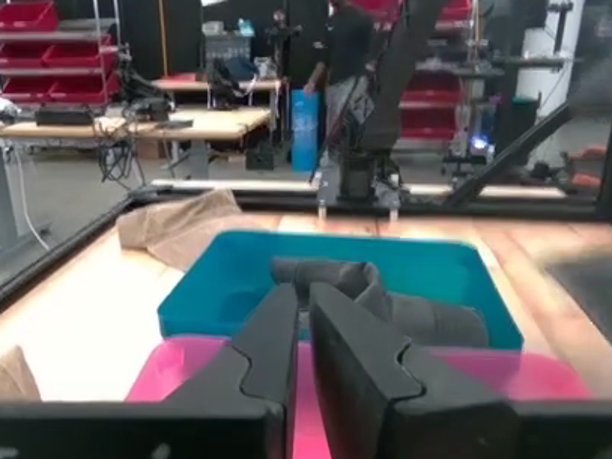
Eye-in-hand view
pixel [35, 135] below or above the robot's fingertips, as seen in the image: above
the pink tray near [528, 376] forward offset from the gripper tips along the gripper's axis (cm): 14.8
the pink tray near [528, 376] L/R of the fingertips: right
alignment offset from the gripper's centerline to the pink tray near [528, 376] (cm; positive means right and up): 15.2, -13.2
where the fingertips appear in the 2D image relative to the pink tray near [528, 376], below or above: above
